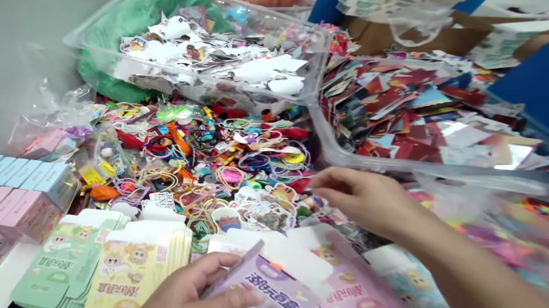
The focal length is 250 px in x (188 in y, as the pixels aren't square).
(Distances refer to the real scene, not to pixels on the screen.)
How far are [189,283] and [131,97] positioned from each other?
1.682 feet

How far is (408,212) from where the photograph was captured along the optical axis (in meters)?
0.28

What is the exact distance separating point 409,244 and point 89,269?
0.32 meters

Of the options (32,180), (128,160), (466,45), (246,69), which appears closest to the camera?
(32,180)

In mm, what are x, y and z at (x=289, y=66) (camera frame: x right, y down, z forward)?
(25, -229, 537)

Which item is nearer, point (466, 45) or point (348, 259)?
point (348, 259)

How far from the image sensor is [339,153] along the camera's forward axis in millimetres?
424

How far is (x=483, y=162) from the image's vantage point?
49.4cm

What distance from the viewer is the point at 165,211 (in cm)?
35.2

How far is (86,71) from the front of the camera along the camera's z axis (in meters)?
0.49

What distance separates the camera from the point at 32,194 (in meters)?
0.25

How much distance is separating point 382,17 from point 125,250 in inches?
45.51

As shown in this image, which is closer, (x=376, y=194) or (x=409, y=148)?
(x=376, y=194)

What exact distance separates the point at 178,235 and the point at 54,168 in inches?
8.86

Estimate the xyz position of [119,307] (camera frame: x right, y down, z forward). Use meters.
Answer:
(-0.157, 0.220, 0.238)

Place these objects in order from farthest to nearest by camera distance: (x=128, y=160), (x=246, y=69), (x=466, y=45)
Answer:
(x=466, y=45) → (x=246, y=69) → (x=128, y=160)

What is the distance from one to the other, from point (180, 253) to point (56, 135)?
345 mm

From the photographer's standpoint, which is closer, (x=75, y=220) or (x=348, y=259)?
(x=75, y=220)

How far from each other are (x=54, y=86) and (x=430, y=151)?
26.75 inches

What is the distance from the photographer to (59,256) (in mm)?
248

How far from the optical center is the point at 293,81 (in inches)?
19.74

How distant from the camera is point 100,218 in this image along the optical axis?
29.7 cm

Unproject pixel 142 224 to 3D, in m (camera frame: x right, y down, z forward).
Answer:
(-0.165, 0.125, 0.299)
